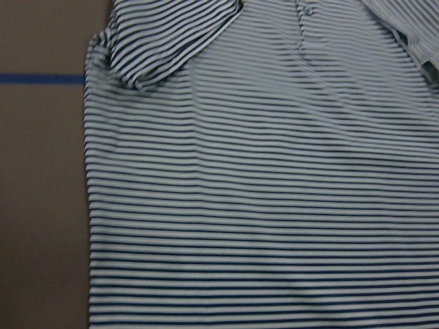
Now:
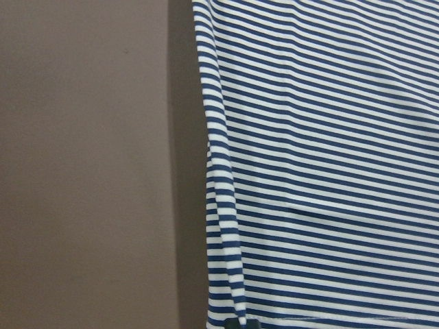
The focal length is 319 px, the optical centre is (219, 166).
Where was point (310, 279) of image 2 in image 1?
out of view
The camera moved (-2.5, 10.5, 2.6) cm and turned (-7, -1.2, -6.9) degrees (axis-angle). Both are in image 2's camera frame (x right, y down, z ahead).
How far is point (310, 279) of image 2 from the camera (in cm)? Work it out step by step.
Match in image 1: out of view, so can't triangulate
Depth by eye: about 22.2 cm
